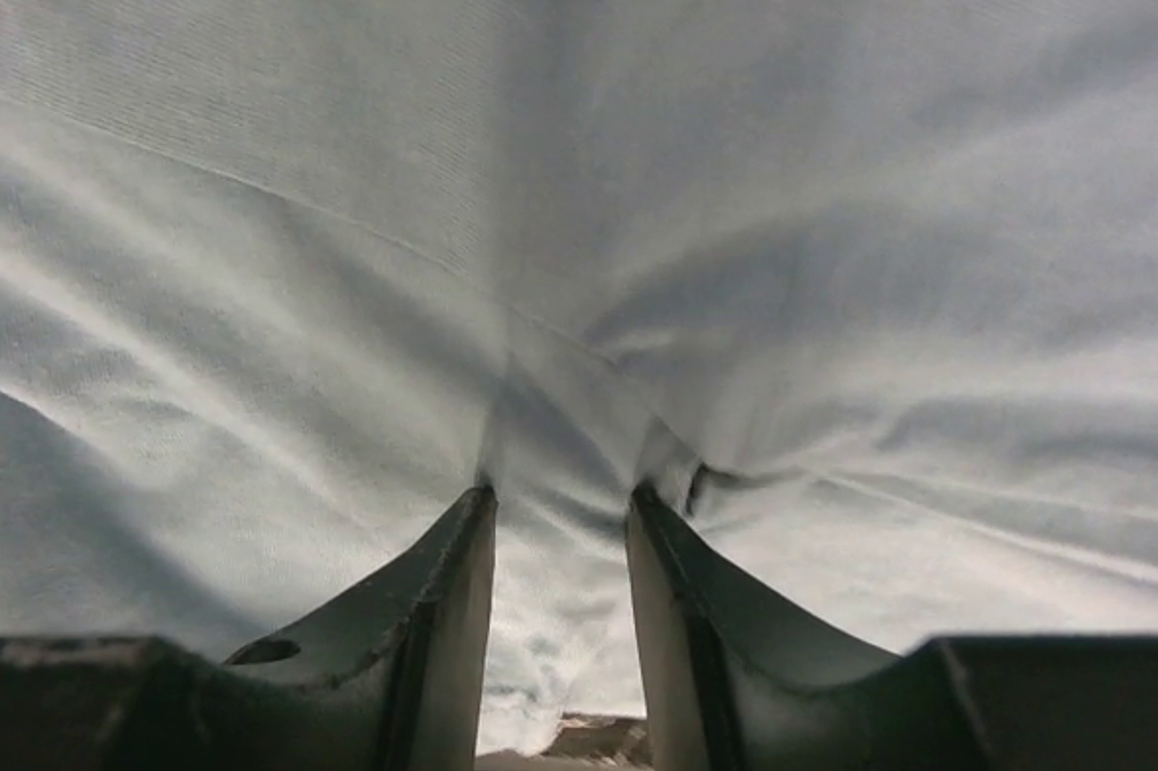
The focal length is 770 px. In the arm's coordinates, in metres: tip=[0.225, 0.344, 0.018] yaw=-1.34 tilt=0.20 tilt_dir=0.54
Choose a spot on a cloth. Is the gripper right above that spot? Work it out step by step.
Cloth: pixel (327, 225)
Going straight down, the gripper lands at: (559, 509)
Offset right in the image ≈ -0.033 m
Offset up in the image ≈ 0.059 m
Image right, in the arm's axes = (cos(yaw), sin(yaw)) = (cos(-1.34), sin(-1.34)) = (0.229, -0.973)
Image up, in the arm's axes = (-sin(yaw), cos(yaw)) = (0.973, 0.229)
Move = offset right × image right + offset up × image up = -0.033 × (0.229, -0.973) + 0.059 × (0.973, 0.229) = (0.050, 0.046) m
New position = tip + move = (0.225, 0.344) + (0.050, 0.046) = (0.275, 0.390) m
Distance to move = √(0.050² + 0.046²) = 0.068 m
Lined up (within 0.02 m)? 0.068 ≥ 0.02, so no
